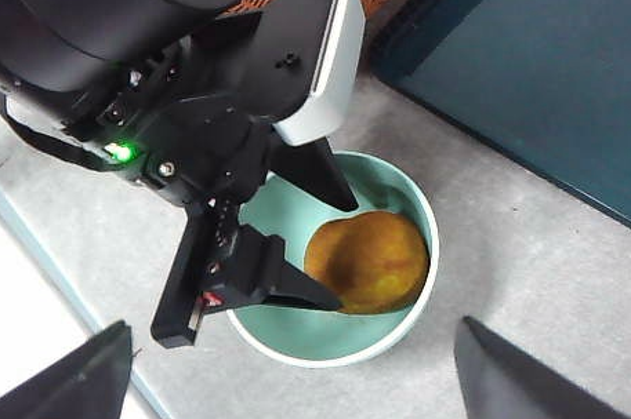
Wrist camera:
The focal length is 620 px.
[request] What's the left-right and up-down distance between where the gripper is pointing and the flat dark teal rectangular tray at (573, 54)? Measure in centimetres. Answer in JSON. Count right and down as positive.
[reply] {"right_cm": 17, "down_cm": -1}
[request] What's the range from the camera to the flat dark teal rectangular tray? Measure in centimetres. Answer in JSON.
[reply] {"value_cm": 38}
